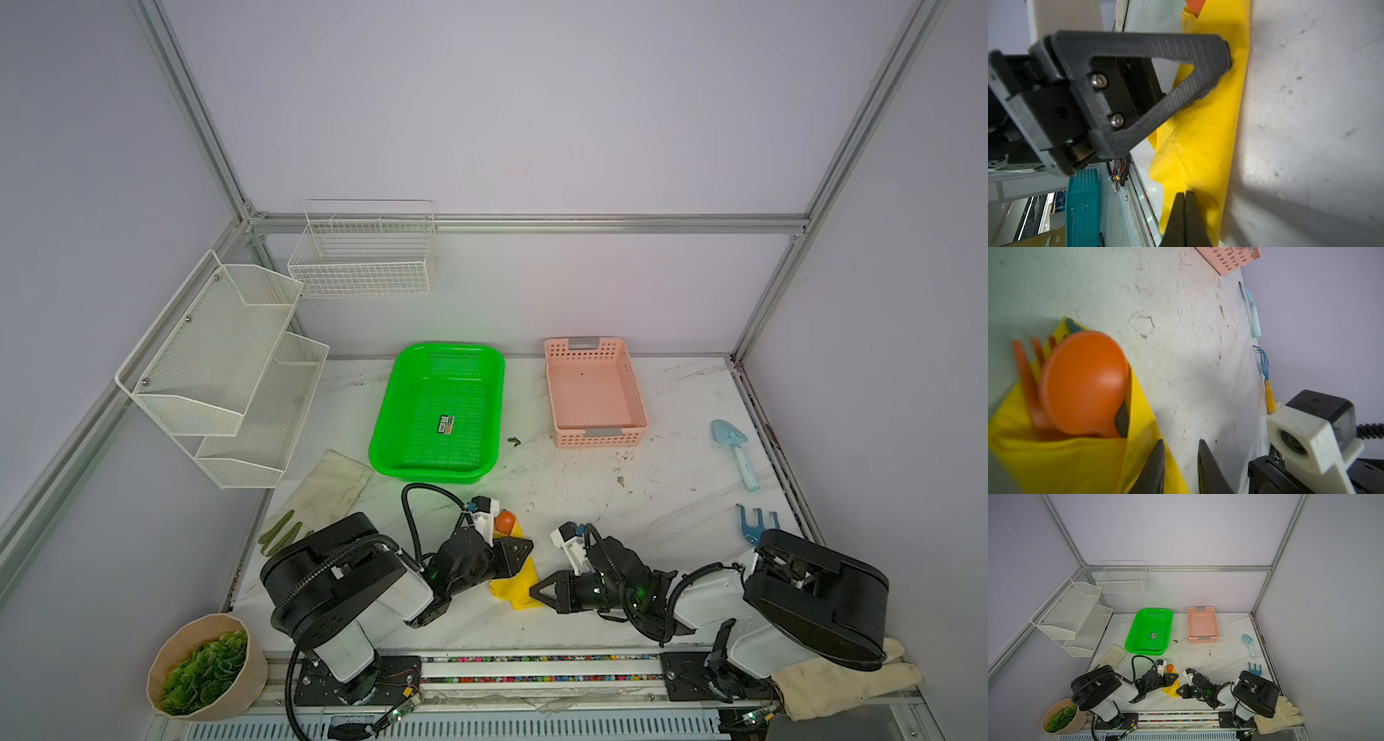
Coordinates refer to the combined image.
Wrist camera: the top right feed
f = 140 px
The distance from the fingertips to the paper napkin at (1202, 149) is 36 mm.
